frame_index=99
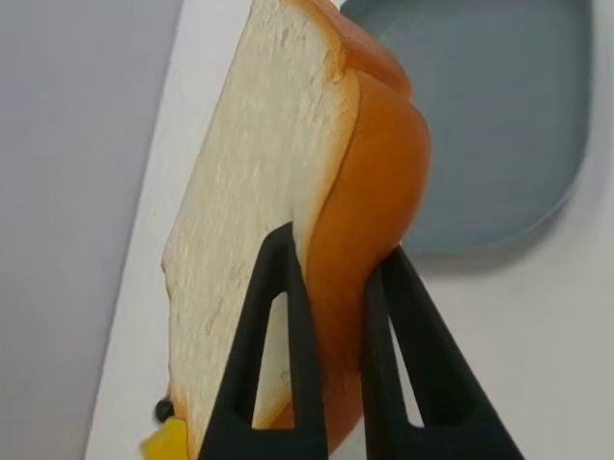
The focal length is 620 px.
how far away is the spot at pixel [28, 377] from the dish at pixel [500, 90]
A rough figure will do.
312 mm

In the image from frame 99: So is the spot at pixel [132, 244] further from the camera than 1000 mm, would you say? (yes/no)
No

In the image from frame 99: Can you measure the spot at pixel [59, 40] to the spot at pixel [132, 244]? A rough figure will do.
136 mm

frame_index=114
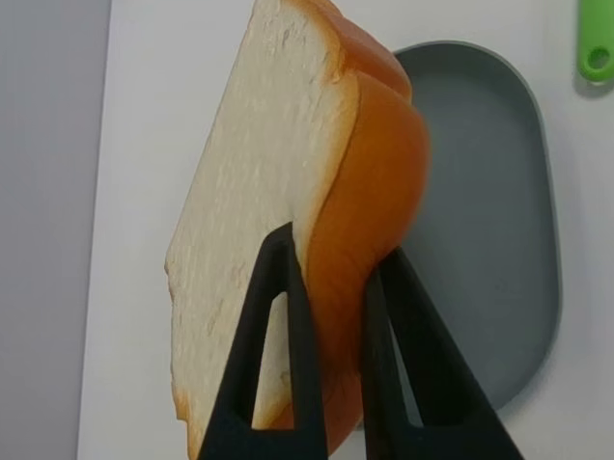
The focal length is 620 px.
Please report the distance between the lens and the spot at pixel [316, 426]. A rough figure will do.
98 mm

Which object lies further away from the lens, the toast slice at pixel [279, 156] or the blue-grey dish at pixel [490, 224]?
The blue-grey dish

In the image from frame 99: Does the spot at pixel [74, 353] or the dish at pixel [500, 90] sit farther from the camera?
The spot at pixel [74, 353]

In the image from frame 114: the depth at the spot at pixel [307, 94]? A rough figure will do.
146 mm

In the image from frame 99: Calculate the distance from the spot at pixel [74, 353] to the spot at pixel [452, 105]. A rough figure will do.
278 mm

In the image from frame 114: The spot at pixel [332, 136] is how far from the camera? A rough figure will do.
129 mm

